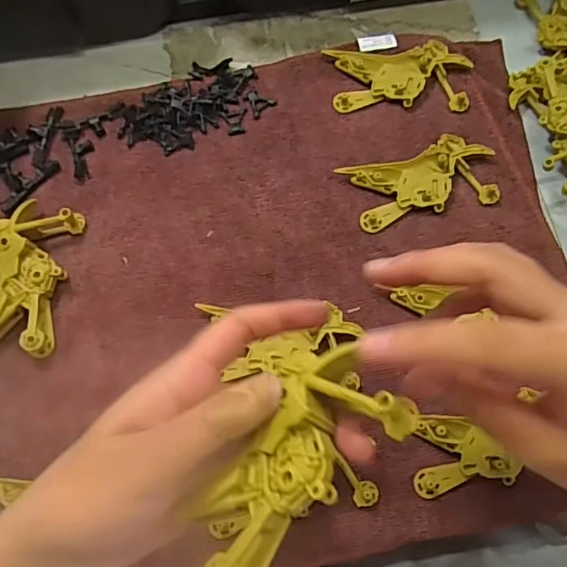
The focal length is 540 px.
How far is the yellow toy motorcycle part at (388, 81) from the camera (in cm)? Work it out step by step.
Edges: (335, 67), (473, 66)
Physical span ≈ 10.1 cm
Span in pixels = √((473 − 335)² + (67 − 66)²) = 138 px
Depth = focal length × physical span / span in pixels = 540 × 10.1 / 138 = 39.5 cm
